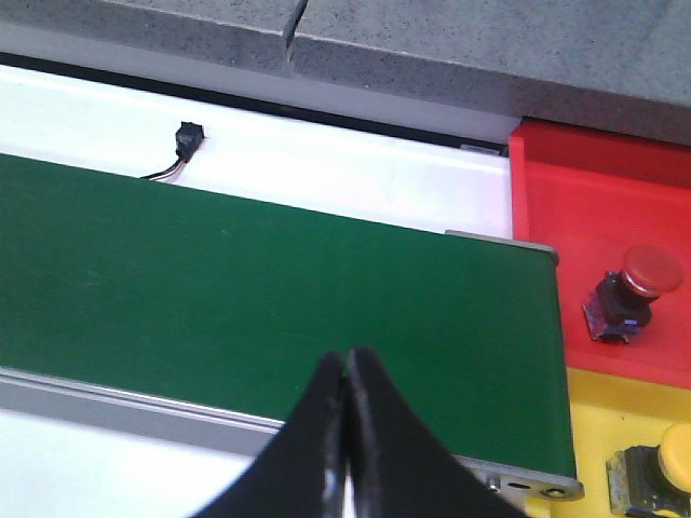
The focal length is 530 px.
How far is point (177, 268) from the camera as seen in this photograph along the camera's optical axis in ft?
1.090

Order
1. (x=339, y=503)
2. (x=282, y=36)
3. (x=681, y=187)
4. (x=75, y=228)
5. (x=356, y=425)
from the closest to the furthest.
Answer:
(x=339, y=503)
(x=356, y=425)
(x=75, y=228)
(x=282, y=36)
(x=681, y=187)

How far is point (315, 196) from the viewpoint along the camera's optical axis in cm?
47.5

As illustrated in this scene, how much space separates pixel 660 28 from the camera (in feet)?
1.700

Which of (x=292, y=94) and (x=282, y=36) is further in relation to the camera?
(x=292, y=94)

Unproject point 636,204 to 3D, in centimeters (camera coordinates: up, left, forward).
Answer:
(3.9, -27.4, 50.0)

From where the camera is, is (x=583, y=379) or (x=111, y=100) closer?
(x=583, y=379)

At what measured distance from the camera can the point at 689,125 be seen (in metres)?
0.454

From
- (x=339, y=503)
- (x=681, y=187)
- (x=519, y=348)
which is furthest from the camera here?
(x=681, y=187)

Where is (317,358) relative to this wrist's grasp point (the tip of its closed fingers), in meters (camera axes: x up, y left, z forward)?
(-0.032, 0.017, 0.187)

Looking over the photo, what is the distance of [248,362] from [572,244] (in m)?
0.309

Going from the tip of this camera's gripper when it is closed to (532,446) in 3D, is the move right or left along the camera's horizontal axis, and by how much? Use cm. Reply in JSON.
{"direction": "right", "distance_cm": 9.8}

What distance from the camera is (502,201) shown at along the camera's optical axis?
0.491 metres

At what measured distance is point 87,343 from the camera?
297 mm

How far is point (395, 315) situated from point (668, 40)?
0.405 meters

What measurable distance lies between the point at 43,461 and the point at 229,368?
137mm

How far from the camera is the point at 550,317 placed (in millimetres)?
335

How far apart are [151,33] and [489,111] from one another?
0.312 m

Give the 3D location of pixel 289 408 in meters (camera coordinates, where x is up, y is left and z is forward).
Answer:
(-0.087, 0.028, 0.285)

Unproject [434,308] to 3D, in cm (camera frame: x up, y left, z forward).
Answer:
(-3.8, -5.8, 33.1)

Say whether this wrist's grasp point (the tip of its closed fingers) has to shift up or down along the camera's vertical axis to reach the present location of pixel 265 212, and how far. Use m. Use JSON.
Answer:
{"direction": "up", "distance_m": 0.056}

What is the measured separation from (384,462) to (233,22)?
1.507 ft

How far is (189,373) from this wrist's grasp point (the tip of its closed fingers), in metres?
0.199

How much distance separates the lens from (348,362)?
0.106m

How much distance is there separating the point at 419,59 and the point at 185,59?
0.221 meters

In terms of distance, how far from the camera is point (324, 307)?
324 millimetres

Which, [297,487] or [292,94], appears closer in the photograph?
[297,487]
